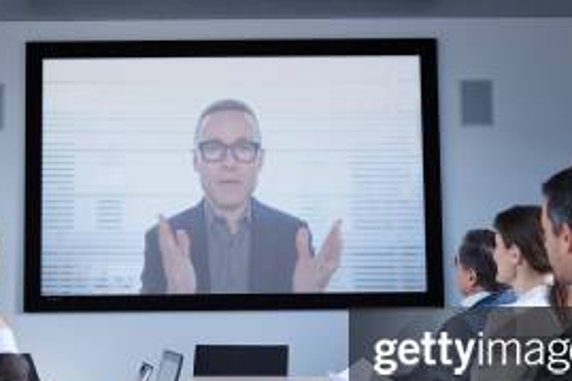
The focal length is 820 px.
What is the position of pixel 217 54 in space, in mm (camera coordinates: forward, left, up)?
(5868, 493, 970)

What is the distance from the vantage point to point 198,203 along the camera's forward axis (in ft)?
19.1

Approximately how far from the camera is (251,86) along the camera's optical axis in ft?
19.4

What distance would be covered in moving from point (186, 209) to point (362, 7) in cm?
186

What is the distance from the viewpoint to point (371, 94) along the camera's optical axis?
595 cm

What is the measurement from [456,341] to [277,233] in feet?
8.21

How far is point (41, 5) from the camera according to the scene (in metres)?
5.48

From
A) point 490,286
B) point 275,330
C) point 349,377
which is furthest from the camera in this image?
point 275,330

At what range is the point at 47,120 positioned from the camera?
5777 mm

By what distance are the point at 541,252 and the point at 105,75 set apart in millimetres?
3713

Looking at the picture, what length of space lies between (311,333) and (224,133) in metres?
1.55

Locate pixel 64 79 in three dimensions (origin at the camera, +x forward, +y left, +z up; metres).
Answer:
(5.81, 1.59, 0.79)

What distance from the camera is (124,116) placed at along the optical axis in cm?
582

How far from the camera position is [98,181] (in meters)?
5.77

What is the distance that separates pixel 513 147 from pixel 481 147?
0.23m

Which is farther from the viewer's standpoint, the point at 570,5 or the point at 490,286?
the point at 570,5

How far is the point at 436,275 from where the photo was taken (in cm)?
578

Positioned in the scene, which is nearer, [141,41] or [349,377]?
[349,377]

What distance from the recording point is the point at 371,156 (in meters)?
5.91

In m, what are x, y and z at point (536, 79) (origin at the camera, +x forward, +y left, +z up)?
(6.06, -1.80, 0.79)

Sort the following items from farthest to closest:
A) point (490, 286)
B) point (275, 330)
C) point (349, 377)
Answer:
1. point (275, 330)
2. point (490, 286)
3. point (349, 377)

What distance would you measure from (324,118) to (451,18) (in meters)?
1.17

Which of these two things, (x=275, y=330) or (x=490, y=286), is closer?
(x=490, y=286)
